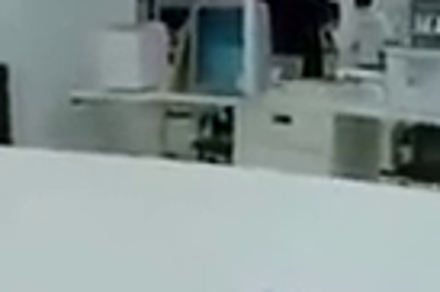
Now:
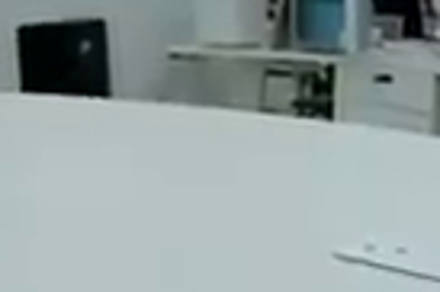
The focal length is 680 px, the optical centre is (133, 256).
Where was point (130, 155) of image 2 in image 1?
[29, 205]
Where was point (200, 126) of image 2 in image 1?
[99, 174]
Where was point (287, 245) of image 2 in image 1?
out of view
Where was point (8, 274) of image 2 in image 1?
out of view
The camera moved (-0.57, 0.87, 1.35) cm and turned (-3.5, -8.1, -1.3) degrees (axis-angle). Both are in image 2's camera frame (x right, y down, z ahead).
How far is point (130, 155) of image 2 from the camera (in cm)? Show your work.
Same point in image 1: (29, 205)
Lens distortion: small
Corrected for the turn = (29, 205) rotated by (3.5, 8.1, 1.3) degrees = (127, 162)
Shift in y = 162 − 155 = 7 px, too small to triangulate
Depth ≈ 100.6 cm
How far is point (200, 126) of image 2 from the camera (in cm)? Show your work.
Same point in image 1: (99, 174)
Lens distortion: small
Corrected for the turn = (99, 174) rotated by (3.5, 8.1, 1.3) degrees = (198, 131)
Shift in y = 131 − 126 = 5 px, too small to triangulate
Depth ≈ 119.3 cm
